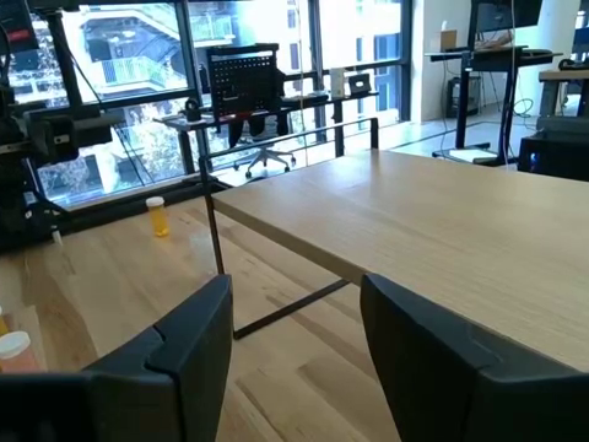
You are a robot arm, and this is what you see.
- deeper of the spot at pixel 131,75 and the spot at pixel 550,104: the spot at pixel 131,75
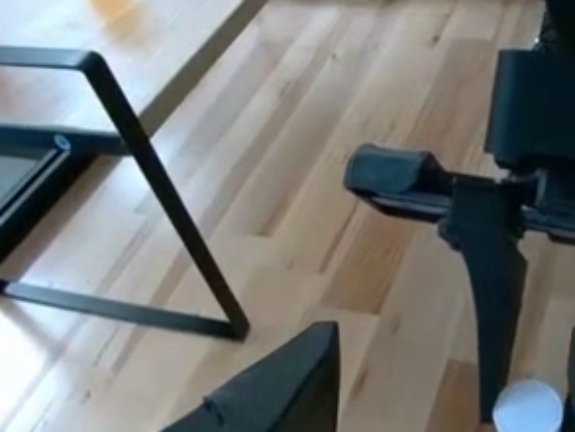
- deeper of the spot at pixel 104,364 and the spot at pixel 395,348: the spot at pixel 104,364
